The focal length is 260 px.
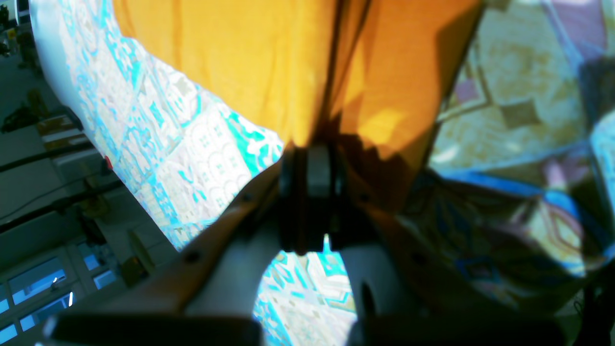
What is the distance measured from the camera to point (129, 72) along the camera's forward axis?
12.05 inches

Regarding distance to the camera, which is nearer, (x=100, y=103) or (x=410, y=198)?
(x=410, y=198)

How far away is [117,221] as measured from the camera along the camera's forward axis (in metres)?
2.257

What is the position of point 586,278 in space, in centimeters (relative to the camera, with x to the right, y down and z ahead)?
(8.8, 3.3, 8.2)

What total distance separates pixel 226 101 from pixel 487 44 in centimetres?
15.9

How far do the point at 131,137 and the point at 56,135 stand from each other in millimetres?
3056

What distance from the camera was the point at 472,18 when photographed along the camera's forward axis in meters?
0.076

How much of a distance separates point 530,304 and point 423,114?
0.272 feet

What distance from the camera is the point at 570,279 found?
0.085m

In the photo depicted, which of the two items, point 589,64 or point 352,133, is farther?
point 352,133

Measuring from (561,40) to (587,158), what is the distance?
0.033 meters

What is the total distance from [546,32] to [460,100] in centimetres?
2.6

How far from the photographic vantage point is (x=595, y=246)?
77 mm

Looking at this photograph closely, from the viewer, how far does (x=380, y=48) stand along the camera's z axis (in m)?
0.091

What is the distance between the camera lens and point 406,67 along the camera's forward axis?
89 mm

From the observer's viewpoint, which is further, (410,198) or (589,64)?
(410,198)

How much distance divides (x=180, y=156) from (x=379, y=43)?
0.274 metres

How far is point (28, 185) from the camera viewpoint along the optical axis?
2166 millimetres

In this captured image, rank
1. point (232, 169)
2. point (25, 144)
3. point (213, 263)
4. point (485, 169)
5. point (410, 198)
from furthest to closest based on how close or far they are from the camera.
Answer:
point (25, 144) → point (232, 169) → point (410, 198) → point (485, 169) → point (213, 263)

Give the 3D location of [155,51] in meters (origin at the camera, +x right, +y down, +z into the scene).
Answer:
(-0.140, -0.111, 0.230)

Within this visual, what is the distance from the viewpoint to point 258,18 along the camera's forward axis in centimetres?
12.8

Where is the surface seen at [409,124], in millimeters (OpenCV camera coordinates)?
(36, -19, 96)

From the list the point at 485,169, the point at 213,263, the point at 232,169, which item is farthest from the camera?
the point at 232,169
